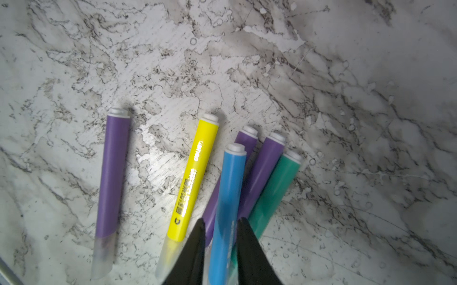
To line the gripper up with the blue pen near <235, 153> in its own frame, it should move 0.008 m to the right and 0.033 m up.
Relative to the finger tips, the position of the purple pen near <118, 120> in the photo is higher.
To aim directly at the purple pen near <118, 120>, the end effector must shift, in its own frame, up.
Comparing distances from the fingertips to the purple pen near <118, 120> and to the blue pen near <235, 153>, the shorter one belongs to the blue pen.
